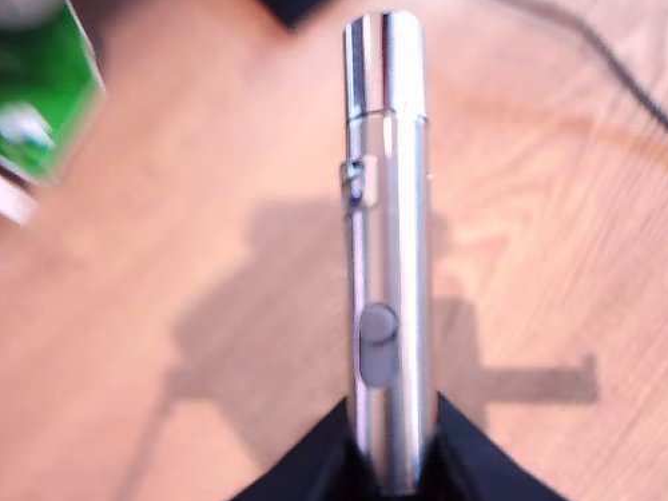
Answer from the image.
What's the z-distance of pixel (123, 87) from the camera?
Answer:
The depth is 35.5 cm.
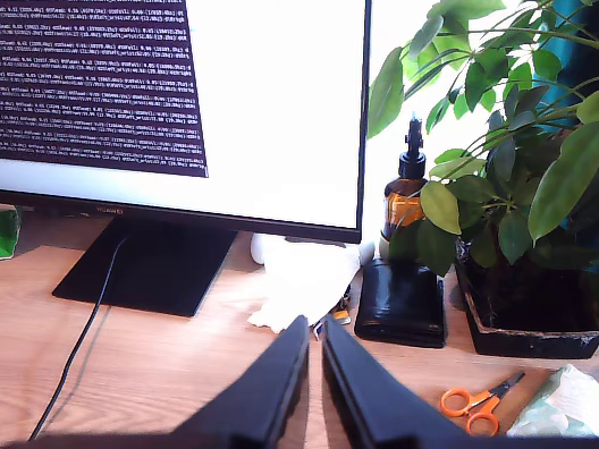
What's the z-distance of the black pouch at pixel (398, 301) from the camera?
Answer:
The depth is 55.9 cm.
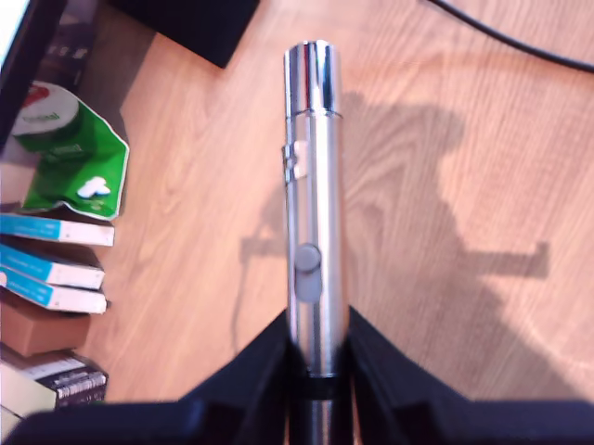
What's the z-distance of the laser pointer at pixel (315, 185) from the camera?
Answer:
The depth is 10.5 cm.
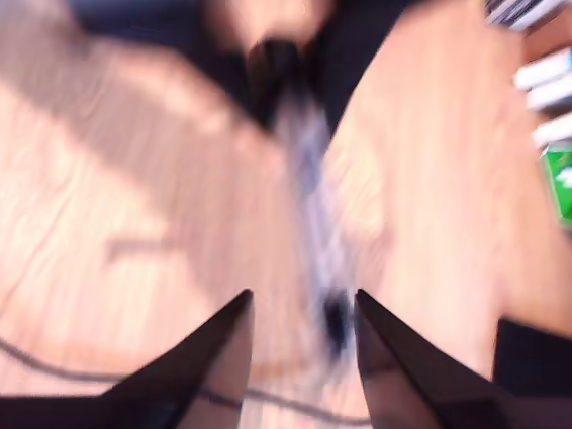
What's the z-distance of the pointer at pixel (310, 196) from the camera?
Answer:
The depth is 13.4 cm.
